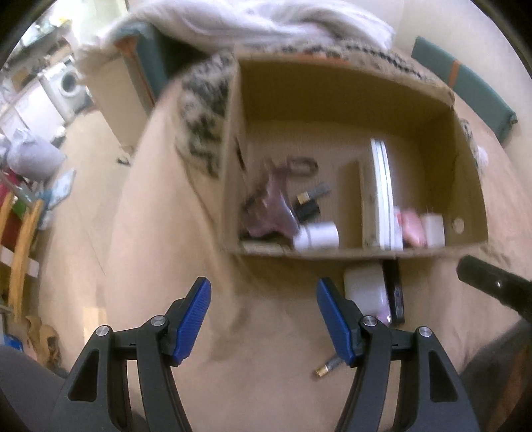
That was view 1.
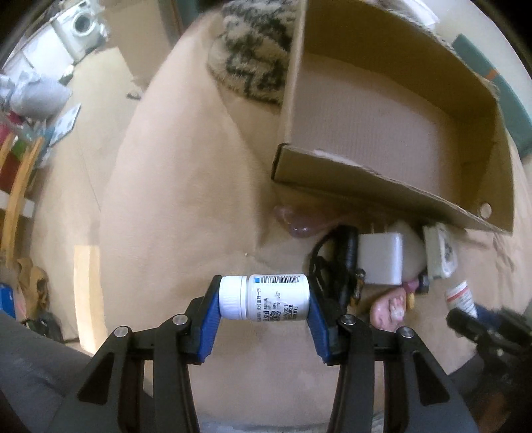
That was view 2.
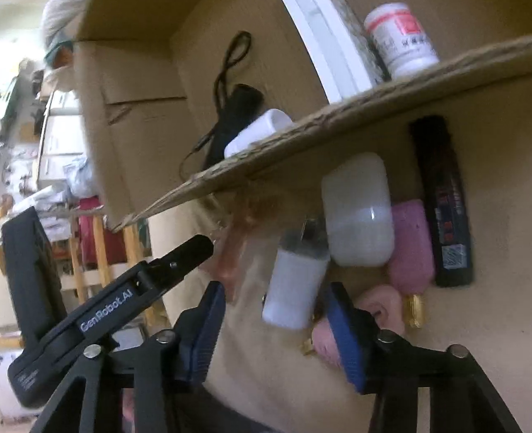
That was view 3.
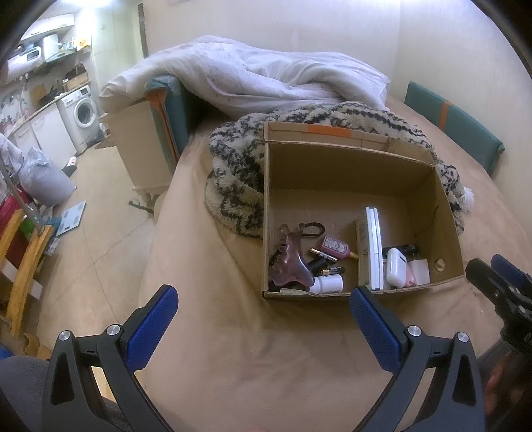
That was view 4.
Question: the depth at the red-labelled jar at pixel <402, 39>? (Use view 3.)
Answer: 0.078 metres.

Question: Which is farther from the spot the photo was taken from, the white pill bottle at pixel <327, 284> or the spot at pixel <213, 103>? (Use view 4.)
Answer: The spot at pixel <213, 103>.

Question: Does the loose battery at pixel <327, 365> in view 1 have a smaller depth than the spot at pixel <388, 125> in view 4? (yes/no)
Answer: Yes.

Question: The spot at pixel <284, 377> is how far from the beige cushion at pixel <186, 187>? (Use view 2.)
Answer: 0.191 metres.

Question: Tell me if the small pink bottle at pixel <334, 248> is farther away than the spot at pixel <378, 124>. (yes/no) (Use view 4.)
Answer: No.

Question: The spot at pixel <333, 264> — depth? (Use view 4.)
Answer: 0.284 metres.

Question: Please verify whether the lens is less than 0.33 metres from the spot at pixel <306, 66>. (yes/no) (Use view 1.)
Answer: Yes.

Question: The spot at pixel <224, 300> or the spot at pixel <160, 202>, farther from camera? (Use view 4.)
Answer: The spot at pixel <160, 202>.

